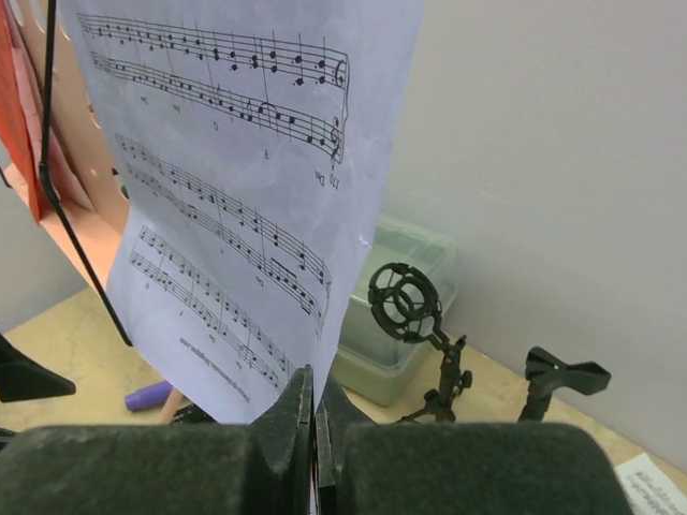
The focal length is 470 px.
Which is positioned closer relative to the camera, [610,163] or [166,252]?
[166,252]

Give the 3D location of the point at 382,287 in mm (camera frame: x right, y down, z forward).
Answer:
(45, 35, 553)

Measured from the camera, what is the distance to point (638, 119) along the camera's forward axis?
1.584ft

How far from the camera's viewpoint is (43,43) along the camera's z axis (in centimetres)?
25.7

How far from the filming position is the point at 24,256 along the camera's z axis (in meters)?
0.858

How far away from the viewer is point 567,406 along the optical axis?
2.326 ft

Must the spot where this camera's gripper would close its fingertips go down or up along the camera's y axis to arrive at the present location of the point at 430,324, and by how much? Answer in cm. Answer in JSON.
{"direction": "down", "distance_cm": 4.2}

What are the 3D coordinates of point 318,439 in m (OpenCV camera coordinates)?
(-0.005, 0.034, 0.086)

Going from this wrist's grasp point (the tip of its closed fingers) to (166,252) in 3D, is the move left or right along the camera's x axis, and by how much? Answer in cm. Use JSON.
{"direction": "left", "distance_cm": 7.2}

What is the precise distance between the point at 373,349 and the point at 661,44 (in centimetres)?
45.7

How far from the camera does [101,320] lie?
0.875 metres

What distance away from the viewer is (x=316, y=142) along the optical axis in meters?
0.118

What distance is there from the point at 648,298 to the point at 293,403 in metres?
0.584

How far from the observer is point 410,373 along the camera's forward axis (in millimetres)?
708

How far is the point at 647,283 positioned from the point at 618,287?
3.1 centimetres

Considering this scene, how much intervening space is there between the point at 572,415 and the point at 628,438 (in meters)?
0.072

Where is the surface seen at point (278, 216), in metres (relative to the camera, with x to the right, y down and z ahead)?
(-0.020, -0.012, 0.141)

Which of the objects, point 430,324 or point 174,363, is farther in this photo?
point 430,324

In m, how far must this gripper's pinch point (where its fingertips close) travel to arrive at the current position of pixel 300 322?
0.018

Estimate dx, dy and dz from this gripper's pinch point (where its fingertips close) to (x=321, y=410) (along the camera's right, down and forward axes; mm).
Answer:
(5, -5, -48)

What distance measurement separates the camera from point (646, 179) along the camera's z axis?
50.2 centimetres

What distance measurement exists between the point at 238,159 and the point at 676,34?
473mm

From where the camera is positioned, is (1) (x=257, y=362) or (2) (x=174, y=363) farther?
(2) (x=174, y=363)

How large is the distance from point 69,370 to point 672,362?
0.906 m

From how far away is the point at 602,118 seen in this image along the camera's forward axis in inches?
19.84

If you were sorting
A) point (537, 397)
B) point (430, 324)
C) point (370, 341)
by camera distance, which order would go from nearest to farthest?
point (537, 397) → point (430, 324) → point (370, 341)

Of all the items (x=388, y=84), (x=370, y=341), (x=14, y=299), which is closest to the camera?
(x=388, y=84)
